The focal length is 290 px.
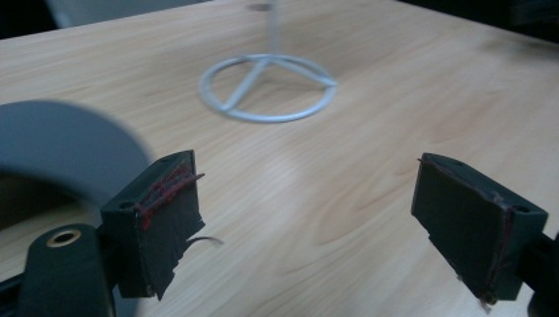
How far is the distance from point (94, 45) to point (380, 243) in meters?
0.41

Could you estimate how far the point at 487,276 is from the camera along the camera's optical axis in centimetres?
7.0

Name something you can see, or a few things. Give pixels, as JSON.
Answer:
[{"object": "grey cap", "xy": [58, 147]}]

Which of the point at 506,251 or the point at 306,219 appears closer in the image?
the point at 506,251

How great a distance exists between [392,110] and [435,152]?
0.209 ft

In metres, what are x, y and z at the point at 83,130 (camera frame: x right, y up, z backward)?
(-0.141, 0.021, -0.205)

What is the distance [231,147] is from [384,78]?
20.3 centimetres

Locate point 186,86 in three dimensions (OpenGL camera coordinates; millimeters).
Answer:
(-98, 76, -301)

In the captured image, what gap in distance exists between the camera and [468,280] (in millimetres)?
76

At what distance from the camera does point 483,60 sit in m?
0.38

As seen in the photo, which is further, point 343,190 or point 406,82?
point 406,82

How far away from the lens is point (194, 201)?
3.75 inches

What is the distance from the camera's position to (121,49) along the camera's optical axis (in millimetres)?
363

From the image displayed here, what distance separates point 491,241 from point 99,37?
47.6 cm

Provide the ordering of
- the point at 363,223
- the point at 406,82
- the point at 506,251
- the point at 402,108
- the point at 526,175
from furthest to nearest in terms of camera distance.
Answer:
the point at 406,82 → the point at 402,108 → the point at 526,175 → the point at 363,223 → the point at 506,251

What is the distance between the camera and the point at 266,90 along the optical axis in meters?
0.30

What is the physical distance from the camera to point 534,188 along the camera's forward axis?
20.9cm

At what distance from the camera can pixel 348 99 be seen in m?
0.29
